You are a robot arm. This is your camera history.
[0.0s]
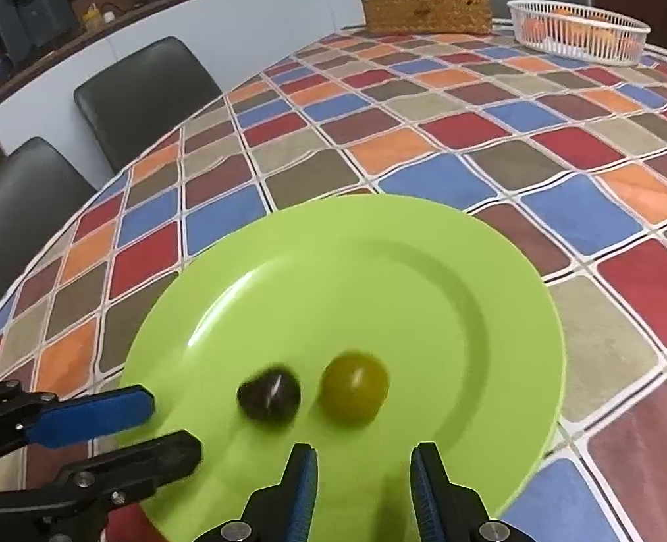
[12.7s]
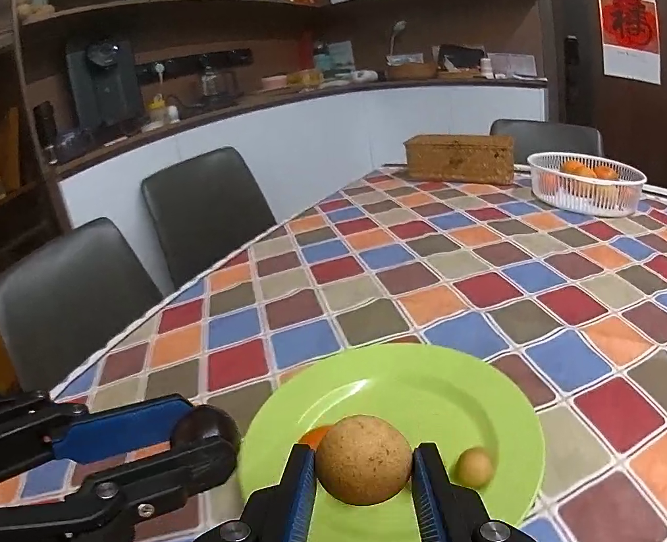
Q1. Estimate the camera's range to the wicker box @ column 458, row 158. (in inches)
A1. approx. 34.9 inches

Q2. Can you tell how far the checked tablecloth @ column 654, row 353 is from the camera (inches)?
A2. approx. 12.2 inches

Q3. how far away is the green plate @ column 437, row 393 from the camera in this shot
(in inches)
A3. approx. 12.4 inches

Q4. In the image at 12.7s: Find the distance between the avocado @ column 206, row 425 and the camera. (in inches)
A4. approx. 5.3 inches

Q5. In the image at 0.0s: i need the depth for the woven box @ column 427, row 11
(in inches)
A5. approx. 26.6 inches

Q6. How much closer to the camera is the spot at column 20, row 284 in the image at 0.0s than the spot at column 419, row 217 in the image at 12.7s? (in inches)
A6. 13.4 inches

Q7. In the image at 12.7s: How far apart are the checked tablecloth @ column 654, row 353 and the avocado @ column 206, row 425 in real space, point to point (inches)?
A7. approx. 16.1 inches

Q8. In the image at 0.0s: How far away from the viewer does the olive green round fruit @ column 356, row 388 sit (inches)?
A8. approx. 6.0 inches

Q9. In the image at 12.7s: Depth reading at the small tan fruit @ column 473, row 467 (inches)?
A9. approx. 8.8 inches

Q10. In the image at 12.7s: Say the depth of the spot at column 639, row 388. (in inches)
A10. approx. 10.9 inches

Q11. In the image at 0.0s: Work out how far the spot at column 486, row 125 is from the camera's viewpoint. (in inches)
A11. approx. 13.7 inches

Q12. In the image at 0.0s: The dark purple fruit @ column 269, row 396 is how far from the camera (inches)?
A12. approx. 6.2 inches

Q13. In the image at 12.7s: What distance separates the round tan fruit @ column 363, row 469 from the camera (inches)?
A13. approx. 3.9 inches

